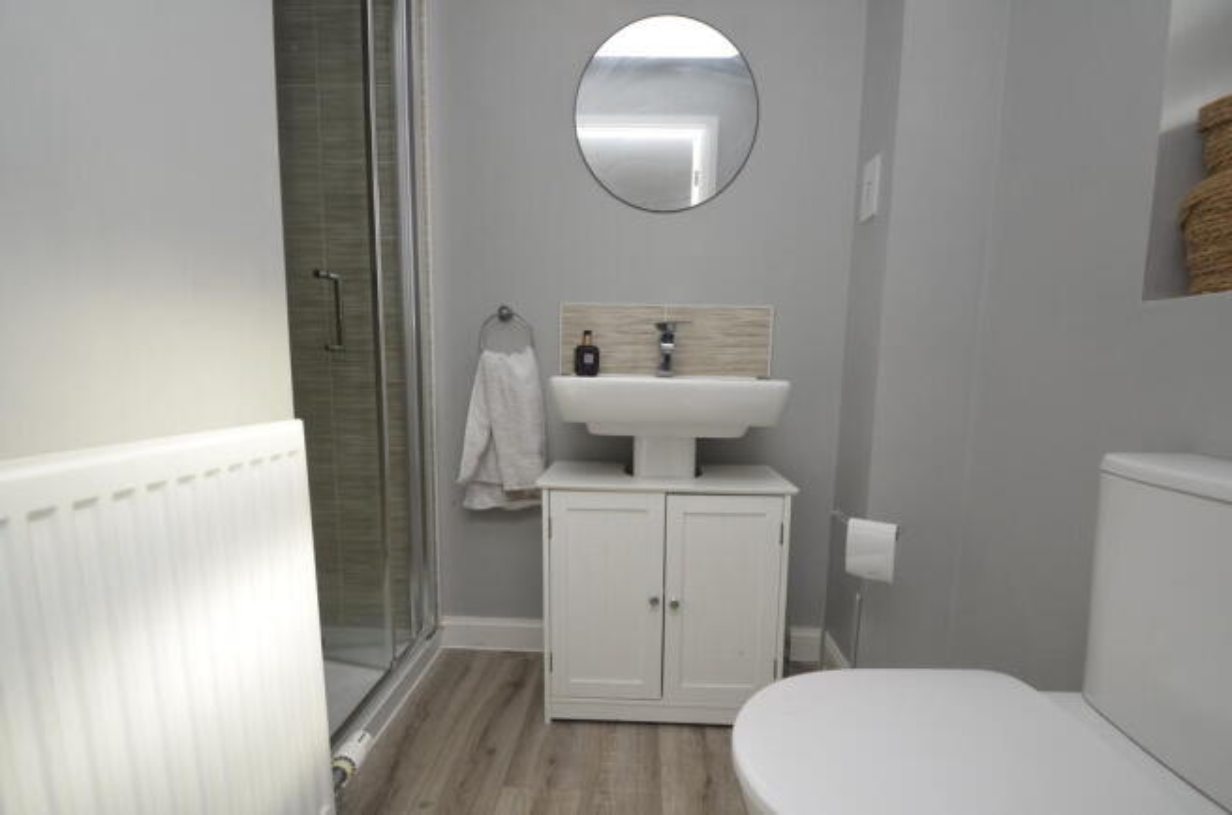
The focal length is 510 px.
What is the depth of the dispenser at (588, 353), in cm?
138.1
